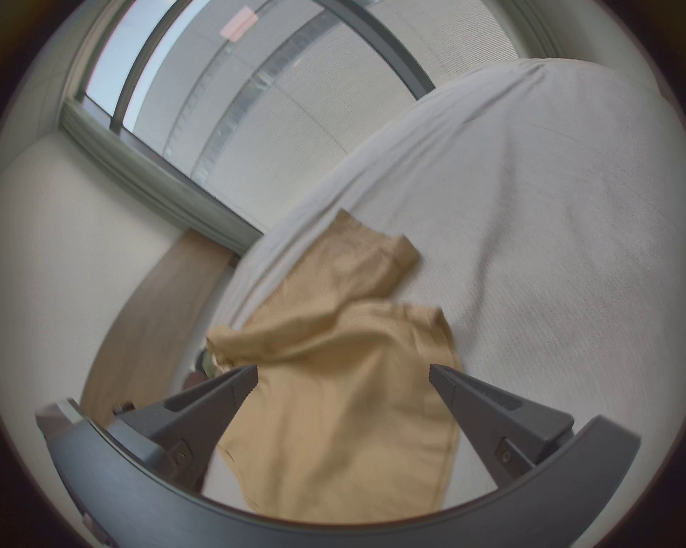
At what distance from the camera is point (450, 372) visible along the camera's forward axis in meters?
0.07

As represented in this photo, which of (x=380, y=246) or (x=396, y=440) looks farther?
(x=380, y=246)

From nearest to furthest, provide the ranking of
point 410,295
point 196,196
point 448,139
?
point 410,295 < point 448,139 < point 196,196

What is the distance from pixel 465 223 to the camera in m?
0.16

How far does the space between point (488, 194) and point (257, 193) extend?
1.27 m

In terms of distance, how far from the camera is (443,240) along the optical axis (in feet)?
0.55

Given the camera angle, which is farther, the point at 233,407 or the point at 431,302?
the point at 431,302

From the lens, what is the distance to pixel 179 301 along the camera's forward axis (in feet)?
2.75

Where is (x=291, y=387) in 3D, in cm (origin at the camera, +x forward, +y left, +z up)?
(19.5, 6.1, -13.5)

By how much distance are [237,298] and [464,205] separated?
31.44 inches

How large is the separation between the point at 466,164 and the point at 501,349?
0.23 meters

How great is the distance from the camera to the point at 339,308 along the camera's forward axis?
0.586 feet

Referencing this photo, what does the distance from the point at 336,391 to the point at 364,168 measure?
534 mm

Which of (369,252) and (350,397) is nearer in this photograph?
(350,397)

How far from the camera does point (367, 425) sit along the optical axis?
0.12m

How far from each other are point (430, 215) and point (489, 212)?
70mm

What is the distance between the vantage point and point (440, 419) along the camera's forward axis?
89 millimetres

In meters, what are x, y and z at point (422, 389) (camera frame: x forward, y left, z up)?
(0.103, -0.053, -0.075)

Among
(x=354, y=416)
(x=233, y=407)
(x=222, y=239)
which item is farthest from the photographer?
(x=222, y=239)

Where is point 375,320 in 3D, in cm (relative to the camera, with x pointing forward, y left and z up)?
(13.6, -2.5, -3.5)

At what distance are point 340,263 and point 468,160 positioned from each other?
23.8 cm

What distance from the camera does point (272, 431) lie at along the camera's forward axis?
168 millimetres

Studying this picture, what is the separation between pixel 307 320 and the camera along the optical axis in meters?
0.19
